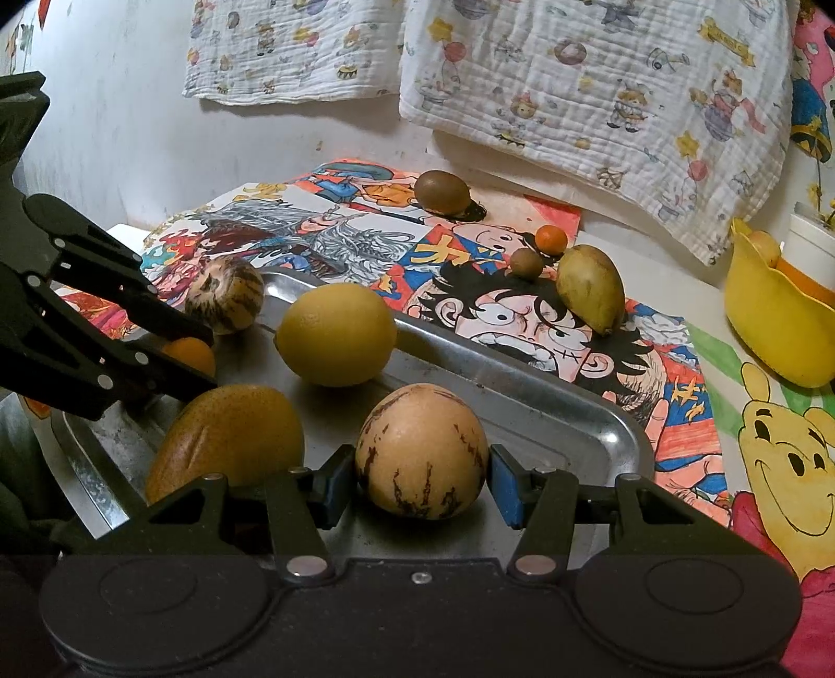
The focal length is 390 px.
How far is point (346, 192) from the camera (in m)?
0.445
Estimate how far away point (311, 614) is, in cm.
4.4
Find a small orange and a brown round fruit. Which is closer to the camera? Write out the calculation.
Small orange: pixel (552, 241), depth ≈ 37.0 cm
Brown round fruit: pixel (421, 446), depth ≈ 12.2 cm
Comparison: 12.2 < 37.0
Closer: brown round fruit
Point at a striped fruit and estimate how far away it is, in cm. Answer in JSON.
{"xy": [224, 298], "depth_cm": 20.7}
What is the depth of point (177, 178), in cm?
72.6
